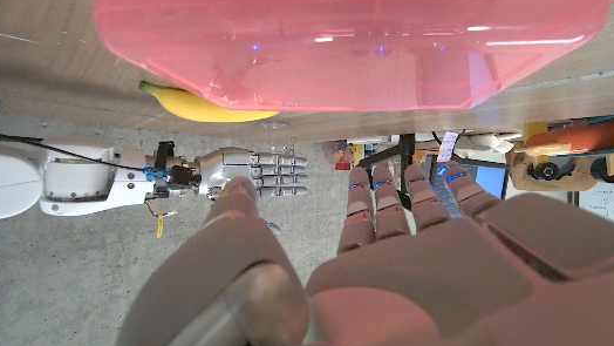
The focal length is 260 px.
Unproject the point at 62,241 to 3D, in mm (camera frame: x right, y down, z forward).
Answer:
(-590, 152, 692)

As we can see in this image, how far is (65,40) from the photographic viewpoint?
0.822ft

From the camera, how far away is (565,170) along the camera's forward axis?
4.384ft

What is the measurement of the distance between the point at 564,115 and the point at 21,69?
79.6 centimetres

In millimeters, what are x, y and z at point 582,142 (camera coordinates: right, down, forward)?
(594, -60, 505)

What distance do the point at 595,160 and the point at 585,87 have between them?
1.546ft

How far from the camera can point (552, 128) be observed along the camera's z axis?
61.0 cm

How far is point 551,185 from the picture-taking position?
4.520 feet

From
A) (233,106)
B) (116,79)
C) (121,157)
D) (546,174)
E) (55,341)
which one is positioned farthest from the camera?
(55,341)

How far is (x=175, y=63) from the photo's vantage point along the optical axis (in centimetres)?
12.9

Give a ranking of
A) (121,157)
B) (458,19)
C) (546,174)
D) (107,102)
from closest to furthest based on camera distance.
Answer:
(458,19) < (121,157) < (107,102) < (546,174)

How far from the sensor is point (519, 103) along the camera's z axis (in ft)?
1.196

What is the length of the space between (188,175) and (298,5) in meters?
0.426

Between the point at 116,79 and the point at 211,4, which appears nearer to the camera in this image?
the point at 211,4

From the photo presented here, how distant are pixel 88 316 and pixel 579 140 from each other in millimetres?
1236

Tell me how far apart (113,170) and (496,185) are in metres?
1.144

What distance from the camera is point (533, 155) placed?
55.6cm

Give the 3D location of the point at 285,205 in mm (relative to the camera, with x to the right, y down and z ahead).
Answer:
(-88, 130, 1130)

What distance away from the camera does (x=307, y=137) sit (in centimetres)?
85.7

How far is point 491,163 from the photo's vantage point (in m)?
0.876

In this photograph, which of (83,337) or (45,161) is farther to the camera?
(83,337)

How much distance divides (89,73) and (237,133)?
0.470 m

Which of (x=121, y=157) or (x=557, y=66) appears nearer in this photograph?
(x=557, y=66)
